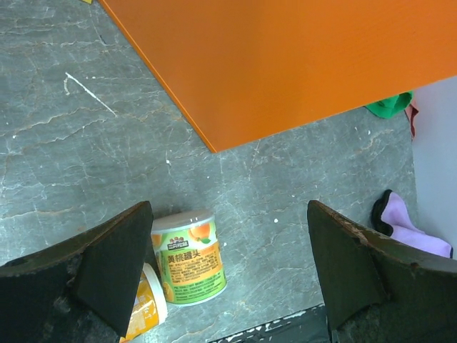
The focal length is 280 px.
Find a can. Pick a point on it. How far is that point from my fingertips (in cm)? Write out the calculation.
Where the fingertips would meet: at (228, 207), depth ≈ 14.9 cm
Can: at (186, 246), depth ≈ 28.5 cm
Forward = object depth - fingertip depth = 28.5 - 14.9 = 13.6 cm
Right of the fingertips ≈ -4.5 cm
Down from the fingertips ≈ 5.8 cm
Straight-line distance = √(forward² + right² + down²) = √(13.6² + (-4.5)² + 5.8²) = 15.5 cm
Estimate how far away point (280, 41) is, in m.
0.21
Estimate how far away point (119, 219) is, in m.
0.12
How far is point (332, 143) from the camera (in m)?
0.53
